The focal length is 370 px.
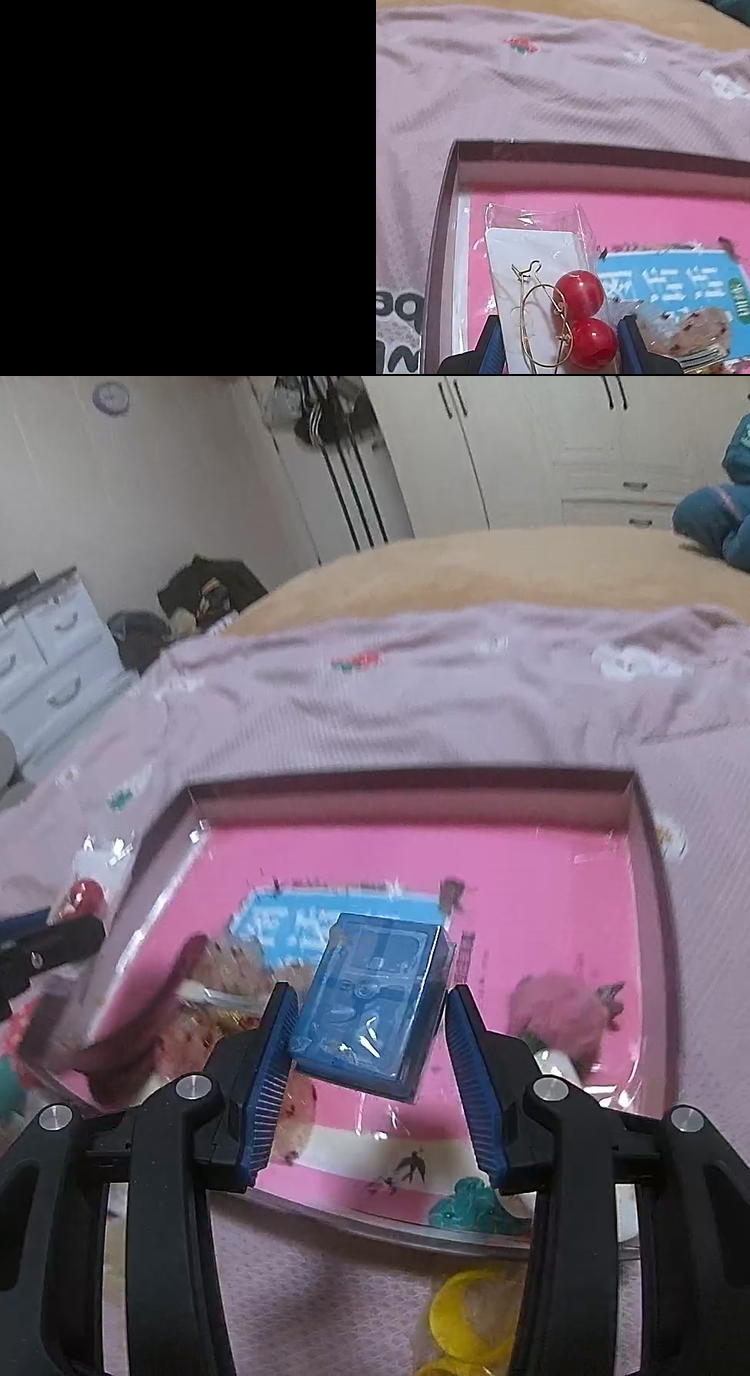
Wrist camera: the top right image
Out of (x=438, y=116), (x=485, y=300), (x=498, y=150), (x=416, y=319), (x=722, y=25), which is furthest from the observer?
(x=722, y=25)

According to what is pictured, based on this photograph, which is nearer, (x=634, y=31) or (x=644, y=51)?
(x=644, y=51)

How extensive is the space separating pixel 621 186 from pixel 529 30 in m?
0.309

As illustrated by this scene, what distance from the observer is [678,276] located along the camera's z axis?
22.5cm

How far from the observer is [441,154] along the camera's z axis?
0.869ft

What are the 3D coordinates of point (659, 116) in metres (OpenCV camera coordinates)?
(0.096, -0.073, 0.357)

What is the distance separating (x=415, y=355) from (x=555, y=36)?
1.413ft

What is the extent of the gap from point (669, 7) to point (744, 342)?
3.016 ft

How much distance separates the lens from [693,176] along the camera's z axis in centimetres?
28.3

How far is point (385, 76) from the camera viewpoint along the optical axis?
343 millimetres

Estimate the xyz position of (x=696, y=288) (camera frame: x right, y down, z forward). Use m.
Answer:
(0.088, 0.064, 0.221)

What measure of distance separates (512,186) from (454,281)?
0.278 feet

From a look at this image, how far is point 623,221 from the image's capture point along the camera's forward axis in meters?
0.258

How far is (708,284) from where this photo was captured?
0.225 meters

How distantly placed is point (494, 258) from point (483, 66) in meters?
0.292

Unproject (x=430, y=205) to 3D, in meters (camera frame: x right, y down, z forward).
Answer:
(-0.087, 0.010, 0.229)

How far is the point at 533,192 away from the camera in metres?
0.261

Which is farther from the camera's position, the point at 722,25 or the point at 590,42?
the point at 722,25

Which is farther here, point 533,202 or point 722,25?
point 722,25

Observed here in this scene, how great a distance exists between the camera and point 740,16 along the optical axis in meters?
0.990

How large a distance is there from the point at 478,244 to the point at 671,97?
278mm

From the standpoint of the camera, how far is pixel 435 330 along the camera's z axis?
0.494 feet

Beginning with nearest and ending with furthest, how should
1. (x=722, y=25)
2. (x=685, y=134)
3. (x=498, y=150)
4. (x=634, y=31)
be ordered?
1. (x=498, y=150)
2. (x=685, y=134)
3. (x=634, y=31)
4. (x=722, y=25)
